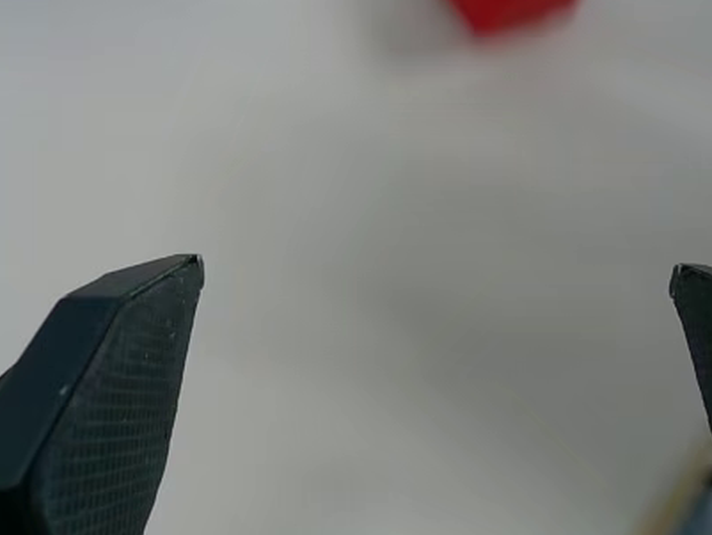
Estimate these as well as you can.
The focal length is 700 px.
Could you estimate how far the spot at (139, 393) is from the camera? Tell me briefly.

Close to 78 millimeters.

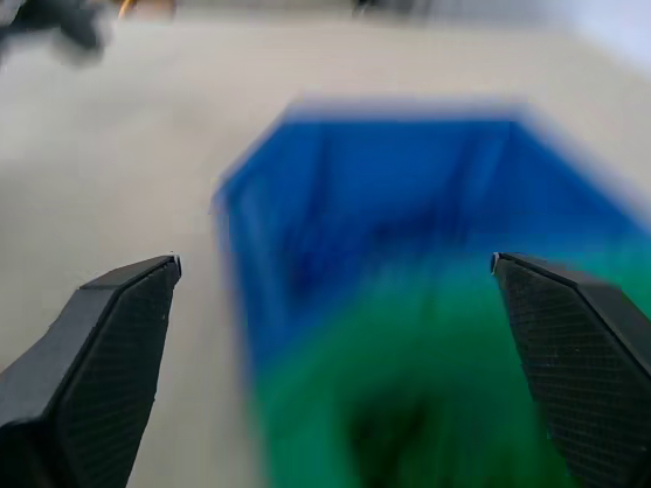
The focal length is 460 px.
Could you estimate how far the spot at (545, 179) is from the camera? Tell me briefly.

Close to 253 millimeters.

